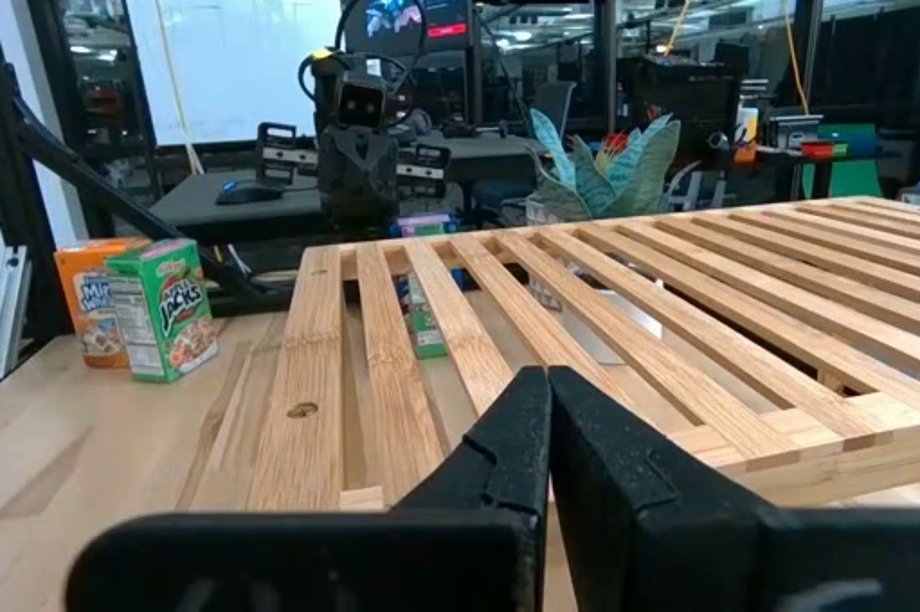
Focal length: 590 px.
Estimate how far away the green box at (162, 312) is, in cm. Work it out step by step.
Physical size ≈ 12.9 cm
Endpoints: (148, 247), (177, 379)
Size in the image = √((177 − 148)² + (379 − 247)²) = 135 px
Distance from the camera = focal length × physical size / size in the image = 590 × 12.9 / 135 = 56.4 cm
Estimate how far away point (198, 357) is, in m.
0.59
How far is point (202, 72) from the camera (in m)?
3.11
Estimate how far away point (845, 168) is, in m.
2.99
